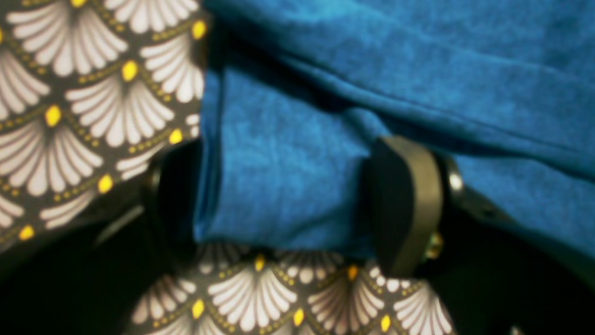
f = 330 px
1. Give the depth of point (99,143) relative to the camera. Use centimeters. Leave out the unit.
11.2
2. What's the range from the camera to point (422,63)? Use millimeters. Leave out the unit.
117
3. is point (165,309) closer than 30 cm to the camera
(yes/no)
yes
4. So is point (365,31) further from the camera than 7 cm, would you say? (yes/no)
yes
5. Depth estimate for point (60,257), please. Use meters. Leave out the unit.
0.060
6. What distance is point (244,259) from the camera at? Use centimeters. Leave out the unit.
12.3
